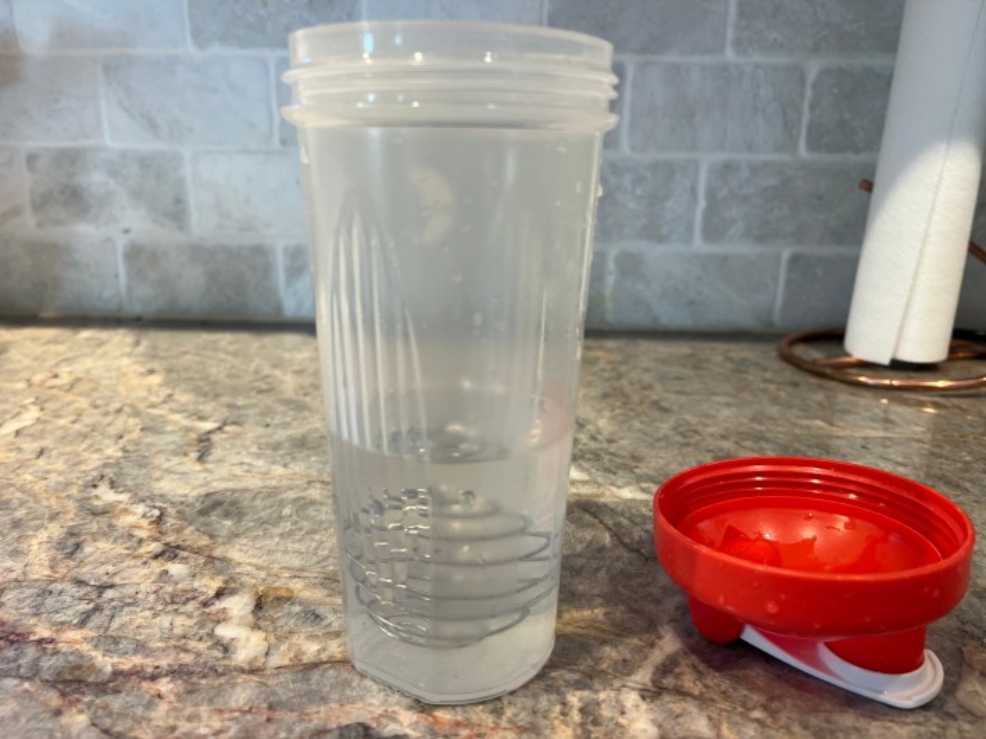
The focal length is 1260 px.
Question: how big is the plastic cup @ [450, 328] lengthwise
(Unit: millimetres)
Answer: 194

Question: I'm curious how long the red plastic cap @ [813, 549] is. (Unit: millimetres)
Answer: 102

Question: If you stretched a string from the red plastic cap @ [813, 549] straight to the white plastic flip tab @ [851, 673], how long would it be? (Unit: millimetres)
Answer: 48

